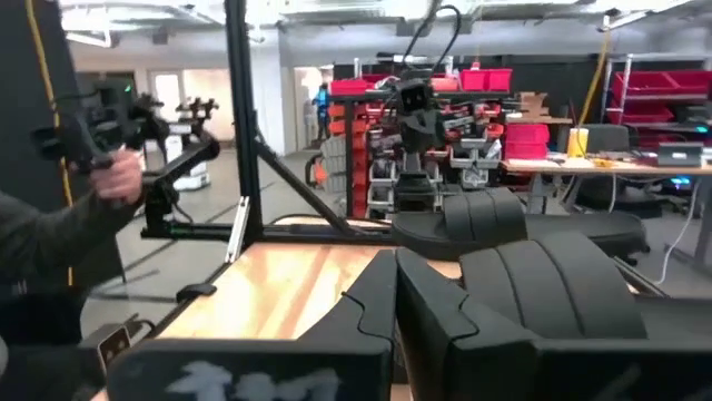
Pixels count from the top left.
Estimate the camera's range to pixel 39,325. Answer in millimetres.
800 mm from the camera.
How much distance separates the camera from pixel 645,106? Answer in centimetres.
That's 375.3 cm.
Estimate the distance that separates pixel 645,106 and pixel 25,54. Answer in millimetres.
Straight line: 5152 mm.
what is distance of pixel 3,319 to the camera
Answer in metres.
I'd say 0.777 m.
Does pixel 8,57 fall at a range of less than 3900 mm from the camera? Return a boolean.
true
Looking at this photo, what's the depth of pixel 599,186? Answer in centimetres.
Looks like 269.9 cm.
